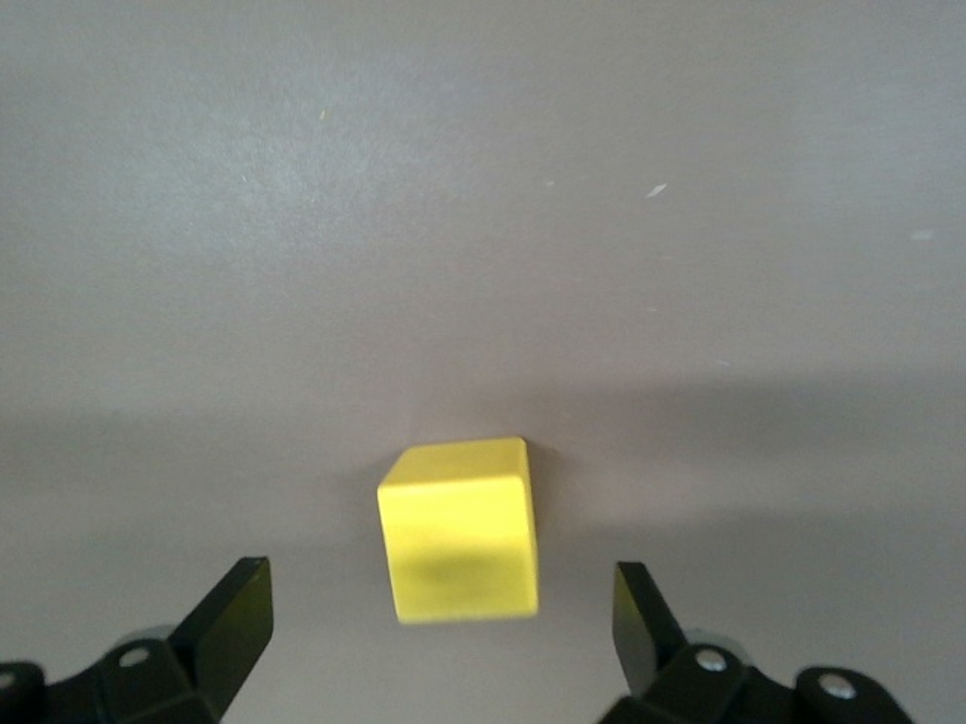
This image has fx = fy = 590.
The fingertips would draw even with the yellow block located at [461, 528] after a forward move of 27 millimeters.
